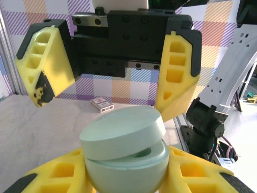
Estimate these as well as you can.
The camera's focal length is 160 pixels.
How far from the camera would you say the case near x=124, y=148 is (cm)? 5.6
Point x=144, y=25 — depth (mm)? 134
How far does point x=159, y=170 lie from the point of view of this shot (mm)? 61
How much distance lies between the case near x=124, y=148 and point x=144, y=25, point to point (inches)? 4.4
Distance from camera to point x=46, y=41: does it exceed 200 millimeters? No.
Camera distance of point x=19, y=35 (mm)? 674
